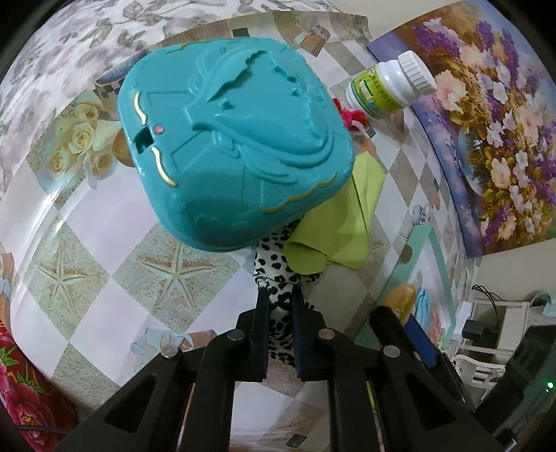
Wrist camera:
Input: So how far away from us is pixel (326, 400) in this picture?
[A] 178 mm
[B] 261 mm
[C] 82 mm
[D] 121 mm
Output: [A]
Input: So how far away from us is the teal case at (236, 139) in this picture?
[A] 54 mm
[B] 77 mm
Output: [A]
Input: So how far away from us is pixel (207, 323) in this picture?
[A] 233 mm
[B] 74 mm
[C] 131 mm
[D] 413 mm
Output: [C]
Input: So how far away from us is the leopard-print cloth at (278, 278) in this picture?
[A] 242 mm
[B] 119 mm
Output: [B]
